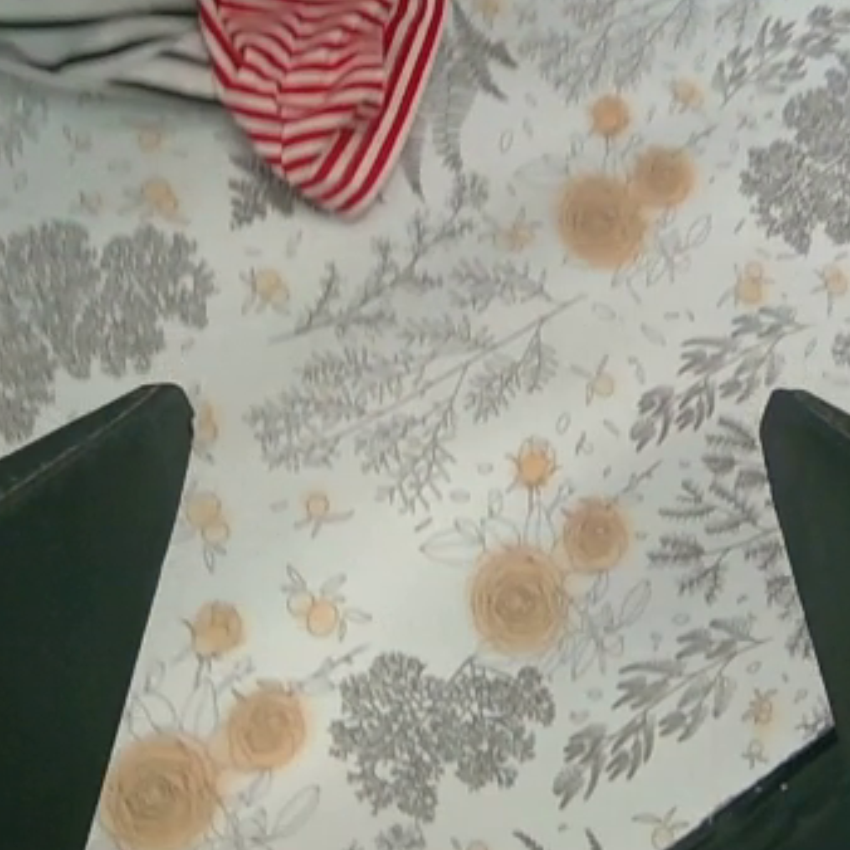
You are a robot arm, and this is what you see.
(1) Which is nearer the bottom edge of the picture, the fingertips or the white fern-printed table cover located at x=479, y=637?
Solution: The white fern-printed table cover located at x=479, y=637 is nearer the bottom of the picture than the fingertips.
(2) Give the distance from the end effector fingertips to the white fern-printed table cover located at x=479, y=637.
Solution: I estimate 26.1 cm.
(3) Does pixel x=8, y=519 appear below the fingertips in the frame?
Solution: Yes.
